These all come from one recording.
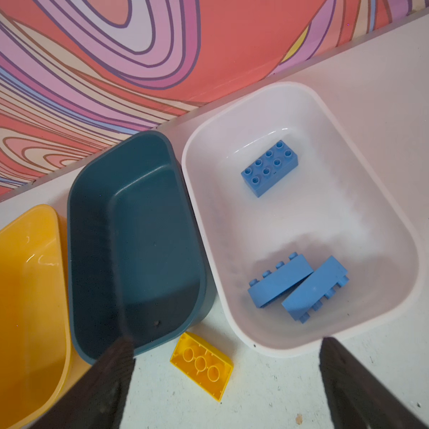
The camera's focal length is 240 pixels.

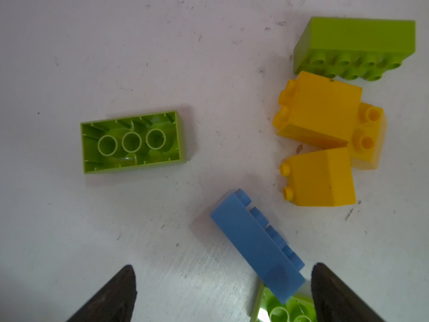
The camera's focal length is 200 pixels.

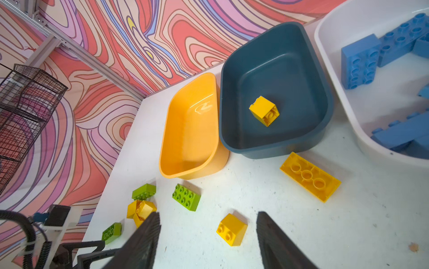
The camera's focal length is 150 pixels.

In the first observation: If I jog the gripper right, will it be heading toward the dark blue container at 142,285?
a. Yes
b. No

b. No

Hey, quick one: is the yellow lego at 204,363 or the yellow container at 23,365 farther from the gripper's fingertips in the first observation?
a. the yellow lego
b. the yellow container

b. the yellow container

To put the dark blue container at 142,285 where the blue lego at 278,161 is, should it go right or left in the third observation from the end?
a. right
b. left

a. right

